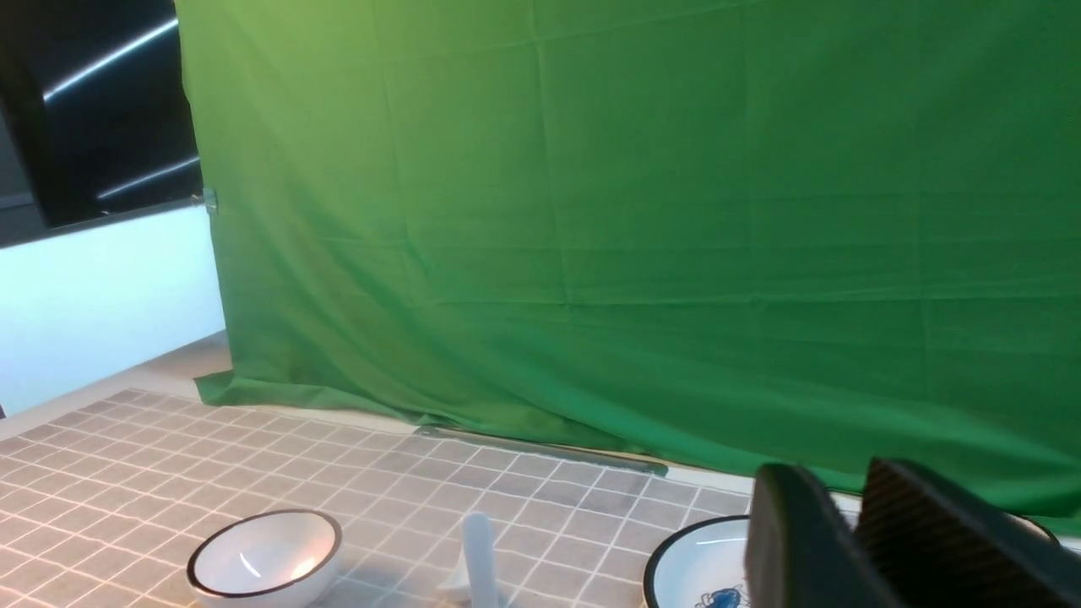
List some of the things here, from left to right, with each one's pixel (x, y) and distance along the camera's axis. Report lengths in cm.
white bowl: [285, 558], 62.2 cm
white plastic object: [473, 580], 58.6 cm
white plate: [700, 565], 61.0 cm
green cloth: [828, 236], 64.9 cm

